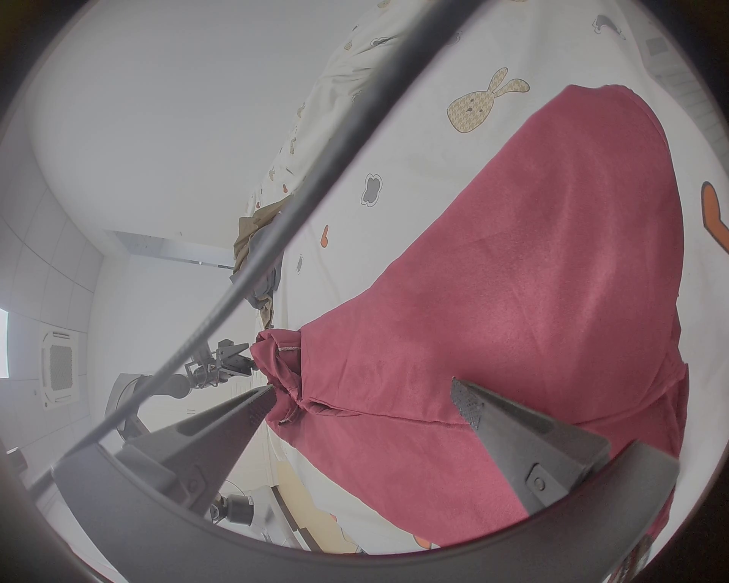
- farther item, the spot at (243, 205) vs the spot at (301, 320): the spot at (243, 205)
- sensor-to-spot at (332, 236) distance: 13 inches
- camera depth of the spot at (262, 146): 34 inches
